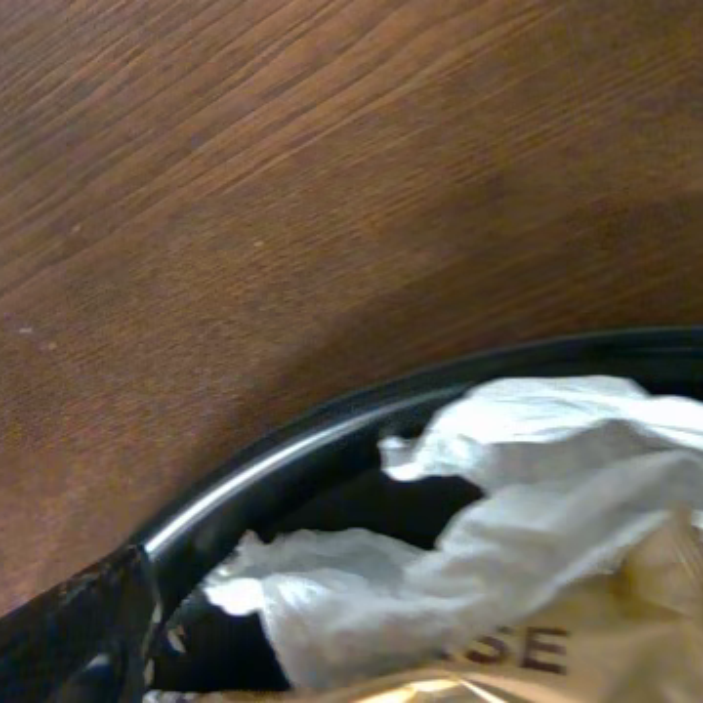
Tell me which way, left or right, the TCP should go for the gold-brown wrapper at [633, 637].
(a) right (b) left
a
